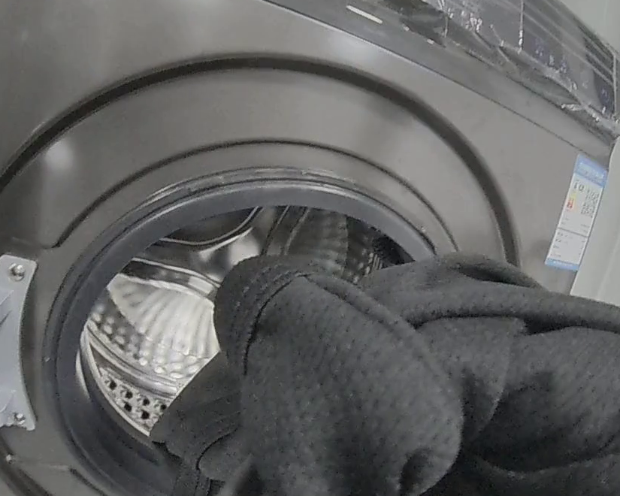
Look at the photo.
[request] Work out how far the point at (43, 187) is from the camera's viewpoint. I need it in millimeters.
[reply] 207 mm
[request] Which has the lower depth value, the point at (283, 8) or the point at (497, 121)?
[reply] The point at (283, 8)
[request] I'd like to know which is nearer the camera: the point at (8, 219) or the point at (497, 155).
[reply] The point at (8, 219)
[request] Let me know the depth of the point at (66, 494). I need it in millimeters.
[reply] 274 mm
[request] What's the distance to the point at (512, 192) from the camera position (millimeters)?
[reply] 306 mm
